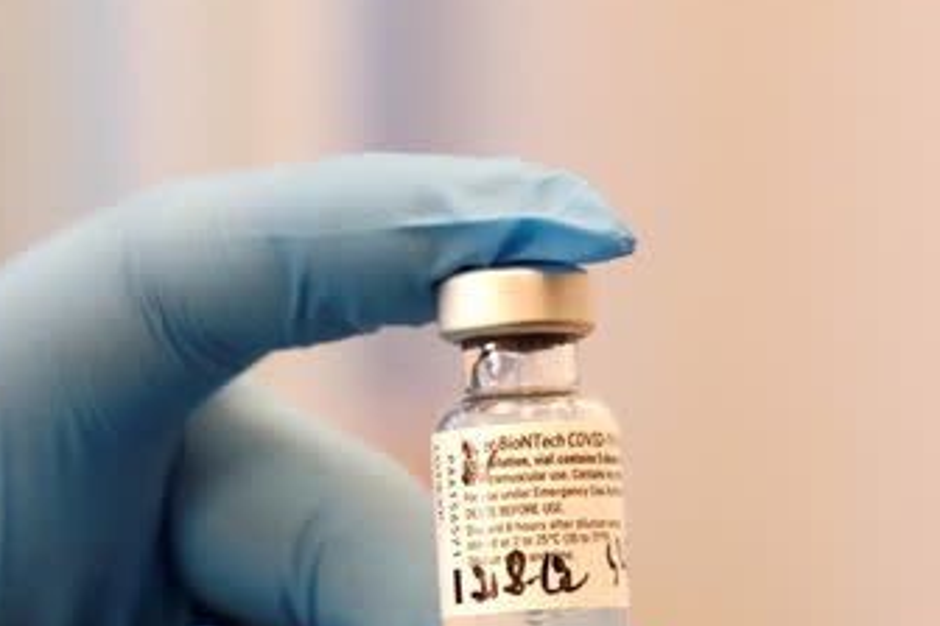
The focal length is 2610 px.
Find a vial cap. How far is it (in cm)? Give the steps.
Location: (516, 303)
Endpoints: (437, 308), (591, 300)
Span in pixels = √((591 − 437)² + (308 − 300)²) = 154 px
True span ≈ 1.3 cm
Distance from the camera = focal length × true span / span in pixels = 2610 × 1.3 / 154 = 22.0 cm
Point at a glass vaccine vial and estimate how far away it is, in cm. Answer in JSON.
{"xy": [527, 465], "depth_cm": 22.0}
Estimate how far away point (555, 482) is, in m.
0.22
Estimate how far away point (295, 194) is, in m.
0.25
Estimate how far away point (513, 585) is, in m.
0.22
